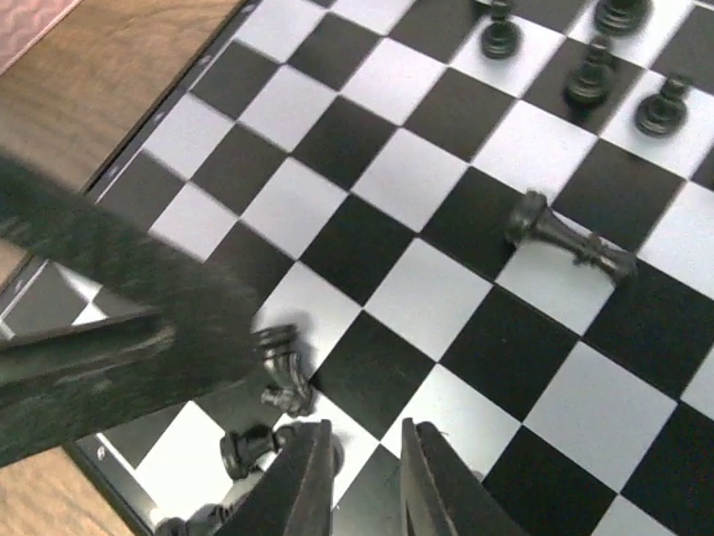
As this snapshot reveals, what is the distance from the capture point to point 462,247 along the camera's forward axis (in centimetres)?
17.5

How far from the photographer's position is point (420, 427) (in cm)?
8.8

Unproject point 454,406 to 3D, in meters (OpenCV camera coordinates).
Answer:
(0.031, 0.044, 0.160)

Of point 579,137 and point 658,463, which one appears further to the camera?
point 579,137

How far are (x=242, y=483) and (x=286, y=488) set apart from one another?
0.376ft

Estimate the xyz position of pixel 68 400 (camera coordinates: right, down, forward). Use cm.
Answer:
(-4.1, 1.9, 7.1)

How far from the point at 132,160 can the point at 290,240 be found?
0.089 meters

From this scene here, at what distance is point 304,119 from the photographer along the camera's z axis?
0.207m

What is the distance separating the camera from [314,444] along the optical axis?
0.080 m

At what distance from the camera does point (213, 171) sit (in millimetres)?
210

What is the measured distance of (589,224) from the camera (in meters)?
0.167

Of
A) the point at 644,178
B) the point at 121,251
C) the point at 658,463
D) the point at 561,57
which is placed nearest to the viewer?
the point at 121,251

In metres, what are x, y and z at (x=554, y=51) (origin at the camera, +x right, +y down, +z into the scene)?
(0.074, -0.081, 0.189)

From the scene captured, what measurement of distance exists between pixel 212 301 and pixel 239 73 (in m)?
0.171

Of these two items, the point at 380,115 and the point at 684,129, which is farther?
the point at 380,115

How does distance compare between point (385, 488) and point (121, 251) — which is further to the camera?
point (385, 488)

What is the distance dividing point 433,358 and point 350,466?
0.144 ft

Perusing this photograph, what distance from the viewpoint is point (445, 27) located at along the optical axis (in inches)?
8.03

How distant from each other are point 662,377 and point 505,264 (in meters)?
0.057

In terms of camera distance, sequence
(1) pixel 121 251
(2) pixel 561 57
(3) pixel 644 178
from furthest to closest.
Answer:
(2) pixel 561 57
(3) pixel 644 178
(1) pixel 121 251

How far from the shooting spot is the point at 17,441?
0.068 meters

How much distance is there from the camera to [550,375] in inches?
6.16

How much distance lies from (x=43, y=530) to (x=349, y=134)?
19.8 centimetres
